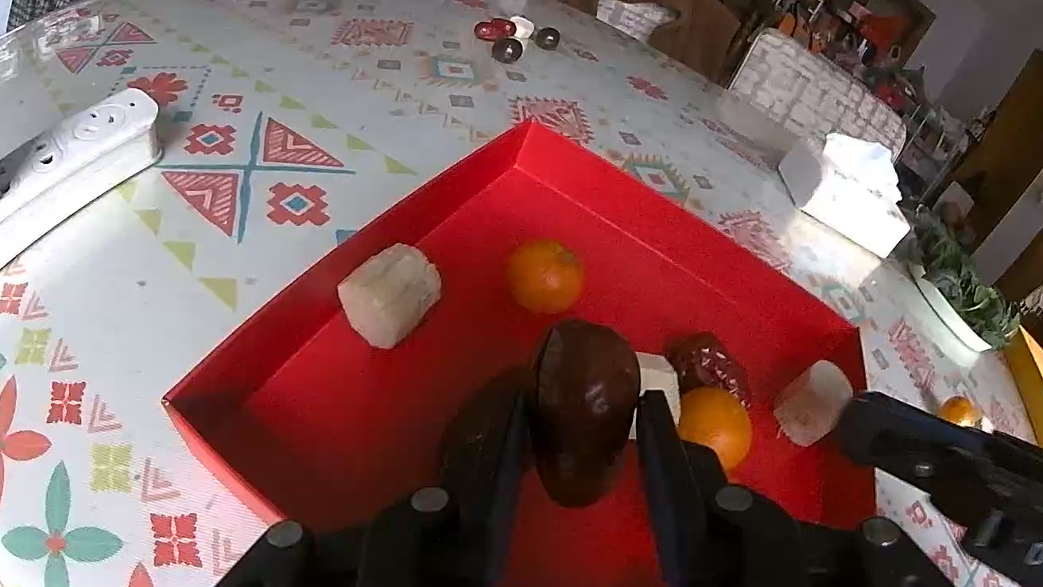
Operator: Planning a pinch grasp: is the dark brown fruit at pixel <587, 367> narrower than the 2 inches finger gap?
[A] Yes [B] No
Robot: A
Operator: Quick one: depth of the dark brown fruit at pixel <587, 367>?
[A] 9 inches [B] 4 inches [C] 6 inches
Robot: B
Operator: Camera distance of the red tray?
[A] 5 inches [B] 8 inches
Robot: A
